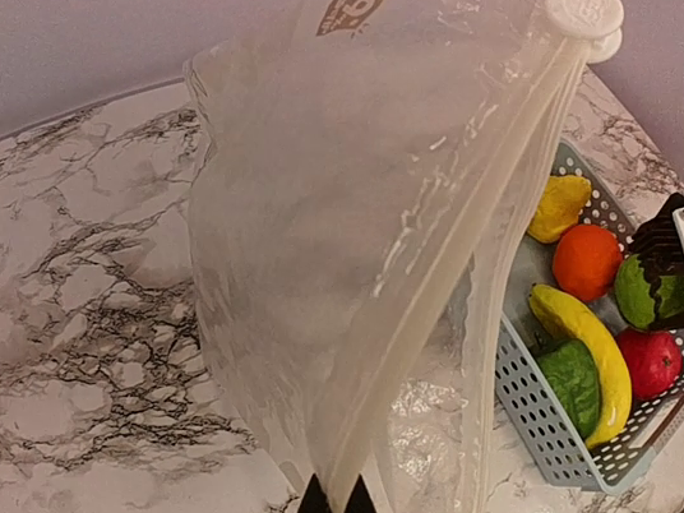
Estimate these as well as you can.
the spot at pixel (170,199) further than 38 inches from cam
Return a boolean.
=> false
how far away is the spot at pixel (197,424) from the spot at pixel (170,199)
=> My estimate is 8.5 inches.
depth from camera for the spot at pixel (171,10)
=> It's 16.6 inches away.
